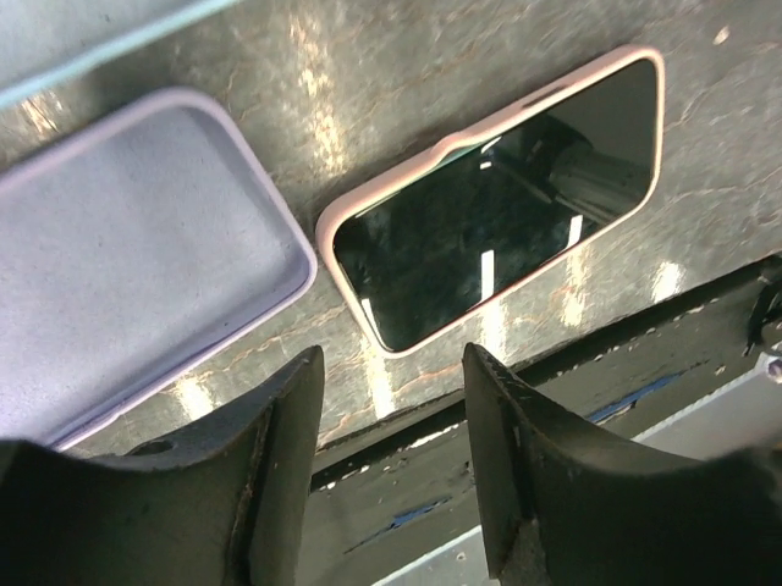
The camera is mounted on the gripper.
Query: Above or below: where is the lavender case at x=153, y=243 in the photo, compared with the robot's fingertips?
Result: The lavender case at x=153, y=243 appears above the robot's fingertips in the photo.
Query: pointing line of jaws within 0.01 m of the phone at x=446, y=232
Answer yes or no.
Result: No.
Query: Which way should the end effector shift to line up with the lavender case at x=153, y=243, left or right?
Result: Easy: left.
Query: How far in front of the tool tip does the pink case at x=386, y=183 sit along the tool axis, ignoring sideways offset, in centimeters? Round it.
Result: About 5 cm along the axis.
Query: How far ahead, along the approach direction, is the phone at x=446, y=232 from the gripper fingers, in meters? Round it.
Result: Roughly 0.05 m ahead of the tips.
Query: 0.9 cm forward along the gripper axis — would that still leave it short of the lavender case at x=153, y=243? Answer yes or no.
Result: Yes.
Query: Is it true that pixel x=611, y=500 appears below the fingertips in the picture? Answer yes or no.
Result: Yes.
